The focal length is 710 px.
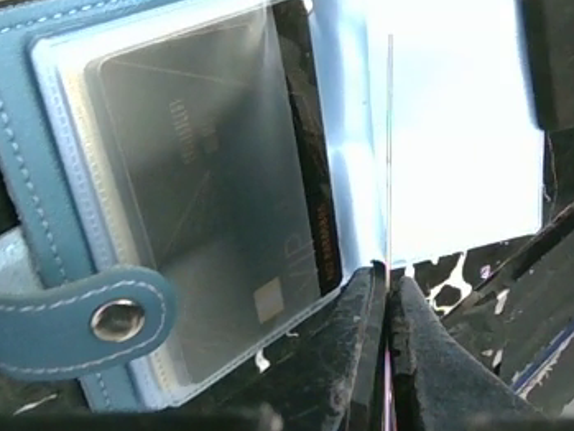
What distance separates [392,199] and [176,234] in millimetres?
65

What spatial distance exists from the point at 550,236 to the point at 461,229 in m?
0.132

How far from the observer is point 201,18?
0.508 ft

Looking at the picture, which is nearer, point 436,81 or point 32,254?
point 32,254

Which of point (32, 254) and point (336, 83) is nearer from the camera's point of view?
point (32, 254)

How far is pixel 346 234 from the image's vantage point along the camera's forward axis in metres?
0.206

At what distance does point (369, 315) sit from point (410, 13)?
98mm

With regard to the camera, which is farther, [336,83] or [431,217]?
[431,217]

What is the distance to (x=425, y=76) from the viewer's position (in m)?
0.188

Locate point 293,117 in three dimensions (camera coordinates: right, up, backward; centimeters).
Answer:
(0.2, 2.5, -18.0)

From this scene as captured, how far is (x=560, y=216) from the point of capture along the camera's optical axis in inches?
12.59

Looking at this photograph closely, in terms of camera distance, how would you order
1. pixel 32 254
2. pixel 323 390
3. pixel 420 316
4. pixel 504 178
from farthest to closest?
pixel 504 178
pixel 32 254
pixel 420 316
pixel 323 390

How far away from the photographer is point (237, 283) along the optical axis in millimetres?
185

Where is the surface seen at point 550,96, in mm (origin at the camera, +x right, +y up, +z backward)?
(75, 34, -194)

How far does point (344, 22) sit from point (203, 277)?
0.072 m

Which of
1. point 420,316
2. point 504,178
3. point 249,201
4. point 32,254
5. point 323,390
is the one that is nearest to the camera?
point 323,390

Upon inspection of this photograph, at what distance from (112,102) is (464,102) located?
95mm

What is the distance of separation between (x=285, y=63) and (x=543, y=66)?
0.074 m

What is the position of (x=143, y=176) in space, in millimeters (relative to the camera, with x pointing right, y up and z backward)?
(-30, 8, -160)

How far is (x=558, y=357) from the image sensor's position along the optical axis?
0.360 metres

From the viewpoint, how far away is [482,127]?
0.196 metres

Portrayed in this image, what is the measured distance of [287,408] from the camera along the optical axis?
3.07 inches

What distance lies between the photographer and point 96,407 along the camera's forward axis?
0.588 ft
